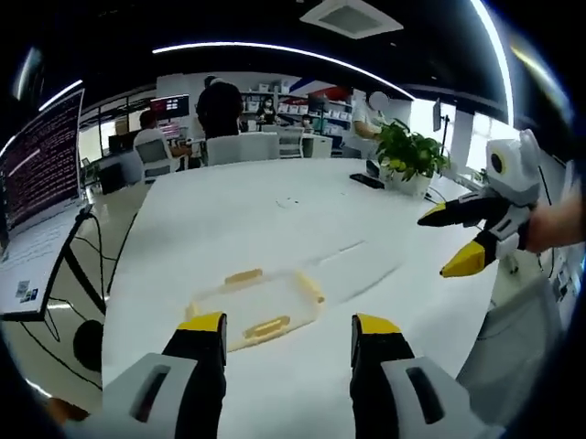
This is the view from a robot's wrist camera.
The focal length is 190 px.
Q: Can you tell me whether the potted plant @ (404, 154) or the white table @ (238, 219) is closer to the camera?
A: The white table.
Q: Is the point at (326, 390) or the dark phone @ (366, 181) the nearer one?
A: The point at (326, 390).
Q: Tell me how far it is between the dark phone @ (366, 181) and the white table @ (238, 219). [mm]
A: 615 mm.
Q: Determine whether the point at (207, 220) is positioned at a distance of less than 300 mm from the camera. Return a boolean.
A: False
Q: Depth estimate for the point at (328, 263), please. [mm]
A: 354 mm.
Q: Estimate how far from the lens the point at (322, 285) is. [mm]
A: 308 mm.
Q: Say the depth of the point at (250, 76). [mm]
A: 4151 mm.
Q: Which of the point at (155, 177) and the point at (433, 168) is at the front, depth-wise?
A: The point at (433, 168).
